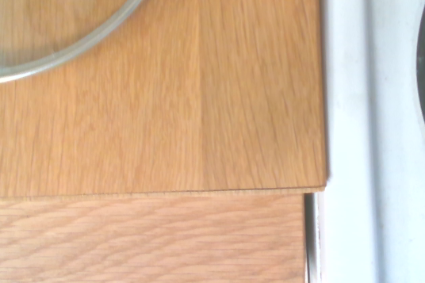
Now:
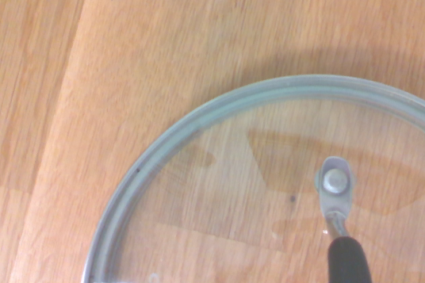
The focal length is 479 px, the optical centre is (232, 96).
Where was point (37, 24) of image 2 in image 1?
out of view
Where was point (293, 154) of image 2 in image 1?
out of view
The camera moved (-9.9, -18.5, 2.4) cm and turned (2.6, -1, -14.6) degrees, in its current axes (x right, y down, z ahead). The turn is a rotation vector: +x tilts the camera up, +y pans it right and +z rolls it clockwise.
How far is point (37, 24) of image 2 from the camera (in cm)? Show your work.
Match in image 1: out of view, so can't triangulate
Depth by eye ~ 18.9 cm
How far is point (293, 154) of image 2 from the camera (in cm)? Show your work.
Match in image 1: out of view, so can't triangulate
Depth by eye ~ 18.1 cm
